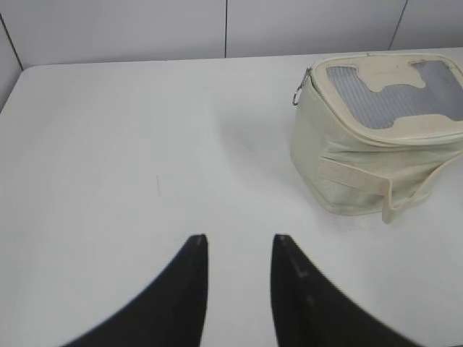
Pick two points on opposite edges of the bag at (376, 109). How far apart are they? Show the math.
Real span ≈ 20.0 cm
Edges: (376, 53), (376, 212)
Span in pixels = 212 − 53 = 159 px
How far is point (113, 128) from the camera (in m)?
0.567
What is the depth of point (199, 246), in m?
0.106
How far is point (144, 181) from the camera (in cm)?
48.8
